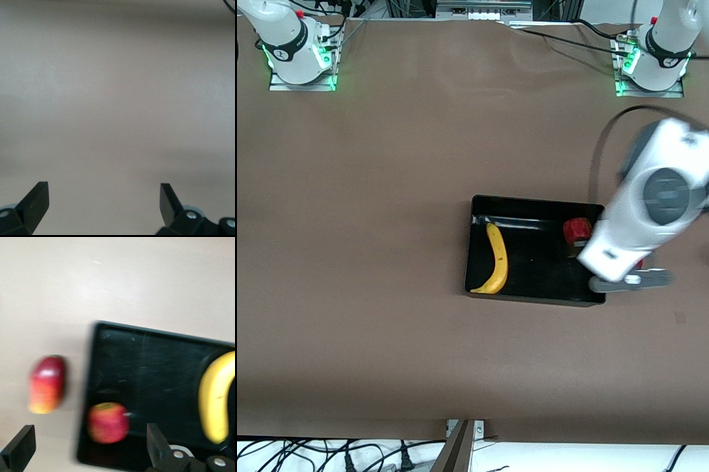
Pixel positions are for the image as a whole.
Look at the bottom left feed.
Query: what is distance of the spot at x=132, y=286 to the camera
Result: It's about 13.7 inches away.
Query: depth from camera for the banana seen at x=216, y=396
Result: Roughly 13.9 inches.
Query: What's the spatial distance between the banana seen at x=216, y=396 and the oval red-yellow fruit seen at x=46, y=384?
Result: Just about 12.1 inches.
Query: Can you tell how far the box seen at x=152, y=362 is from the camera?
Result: About 14.8 inches.
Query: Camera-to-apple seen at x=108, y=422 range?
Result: I'd estimate 13.9 inches.
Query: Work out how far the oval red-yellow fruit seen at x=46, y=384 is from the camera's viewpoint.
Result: Its depth is about 12.9 inches.
